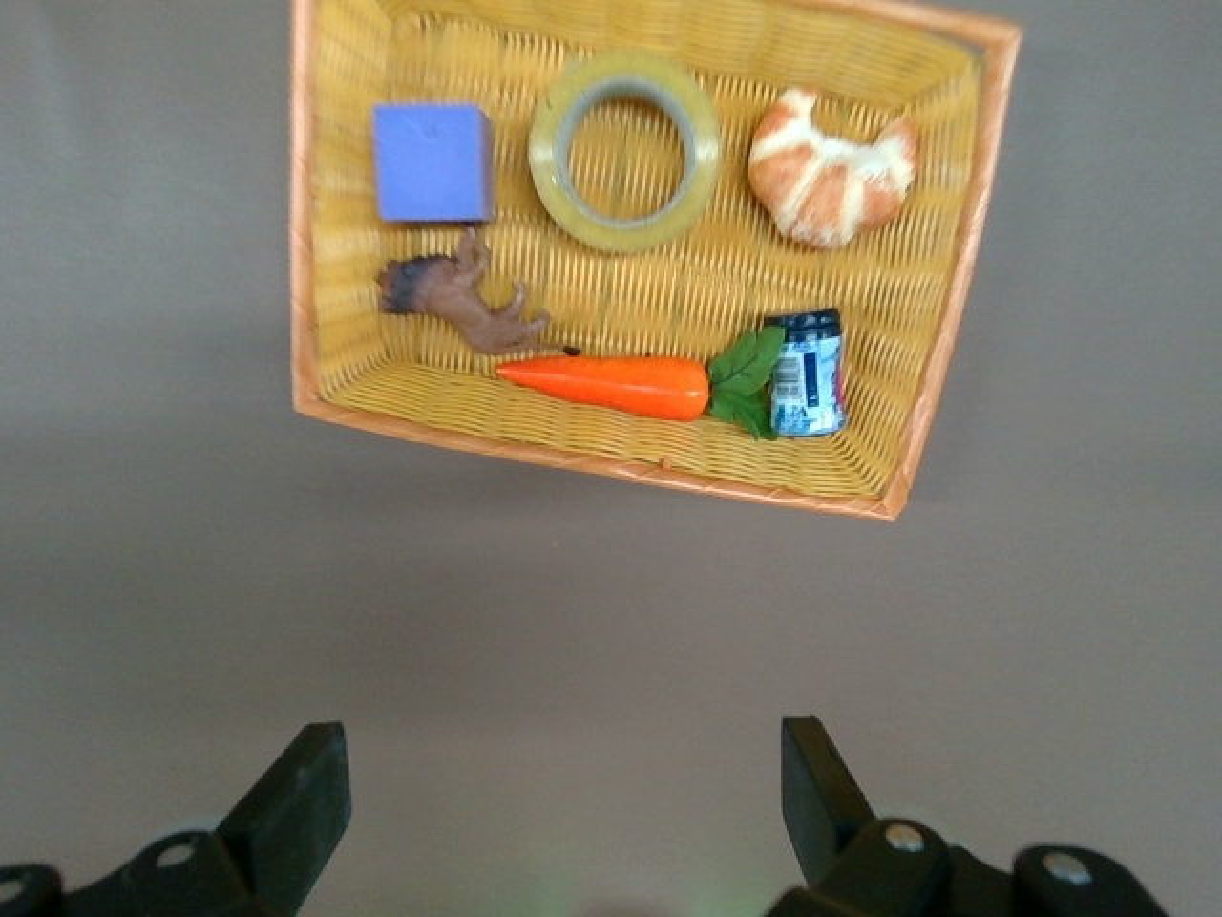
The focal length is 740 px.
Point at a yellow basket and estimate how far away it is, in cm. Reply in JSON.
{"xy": [371, 371], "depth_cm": 49.5}
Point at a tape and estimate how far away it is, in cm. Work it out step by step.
Location: (617, 75)
Opposite edges: (624, 52), (624, 251)
Size in the image = 251 - 52 = 199 px
True size ≈ 11.2 cm
Depth = focal length × true size / size in the image = 740 × 11.2 / 199 = 41.6 cm
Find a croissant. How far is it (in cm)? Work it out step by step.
Location: (825, 190)
Opposite edges: (752, 151), (906, 194)
Size in the image = √((906 - 752)² + (194 - 151)²) = 160 px
True size ≈ 9.5 cm
Depth = focal length × true size / size in the image = 740 × 9.5 / 160 = 43.9 cm
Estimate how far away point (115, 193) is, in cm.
49.2
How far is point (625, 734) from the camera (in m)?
0.588
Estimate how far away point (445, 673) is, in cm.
57.8
